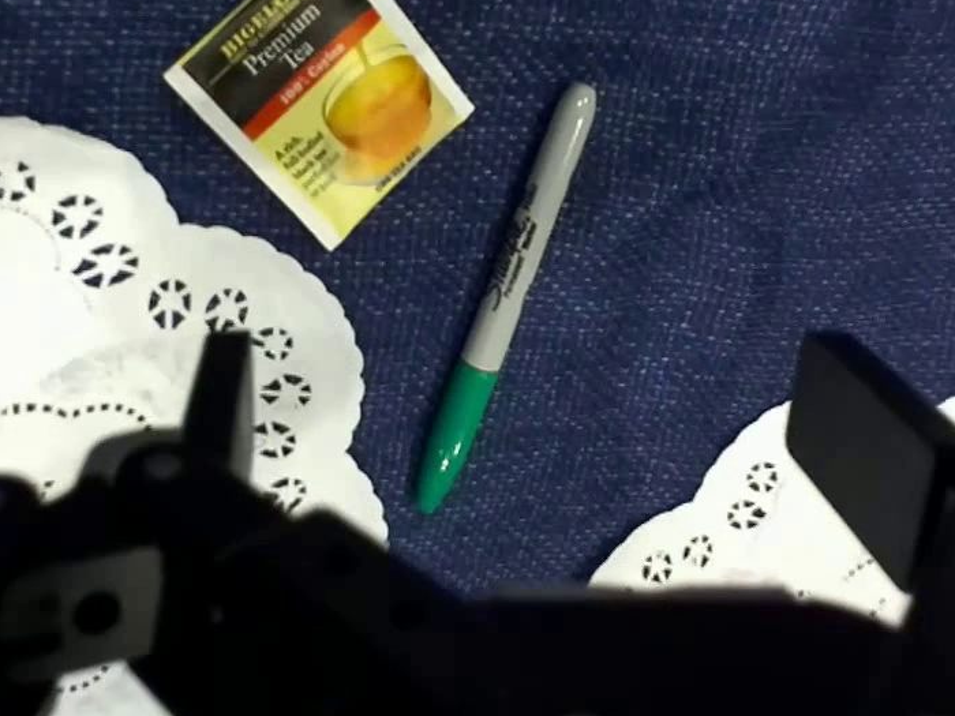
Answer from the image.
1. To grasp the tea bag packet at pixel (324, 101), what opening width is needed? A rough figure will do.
61 millimeters
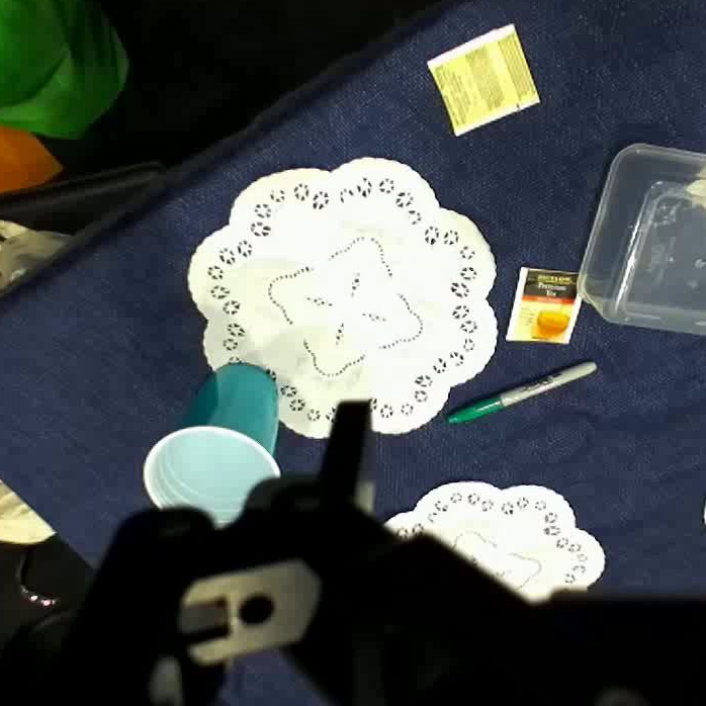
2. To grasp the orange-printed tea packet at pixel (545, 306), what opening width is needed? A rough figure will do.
55 millimeters
